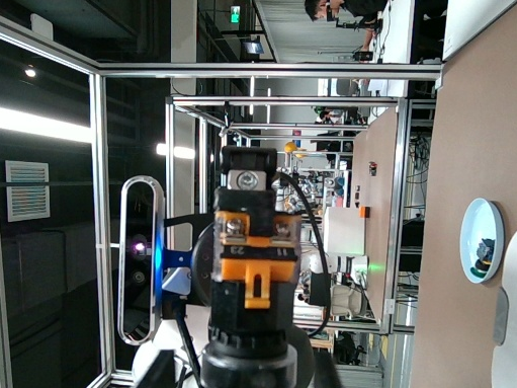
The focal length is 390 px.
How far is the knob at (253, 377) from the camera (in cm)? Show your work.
Real size: about 3.4 cm
Edges: (200, 375), (295, 379)
Size in the image = sqrt((295 - 200)^2 + (379 - 375)^2) = 95 px
Distance = focal length * real size / size in the image = 390 * 3.4 / 95 = 14.0 cm
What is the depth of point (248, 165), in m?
0.180
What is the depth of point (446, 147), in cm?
111.9
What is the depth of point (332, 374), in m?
0.134
